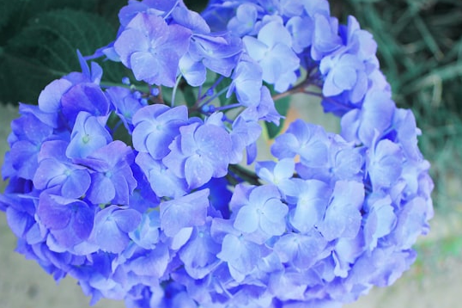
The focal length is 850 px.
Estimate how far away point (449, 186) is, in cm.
85.9
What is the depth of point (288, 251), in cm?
40.1
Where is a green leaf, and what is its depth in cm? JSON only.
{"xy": [24, 56], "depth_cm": 47.3}
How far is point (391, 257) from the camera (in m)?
0.436
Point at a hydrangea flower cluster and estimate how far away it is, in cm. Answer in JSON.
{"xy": [203, 172], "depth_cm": 38.1}
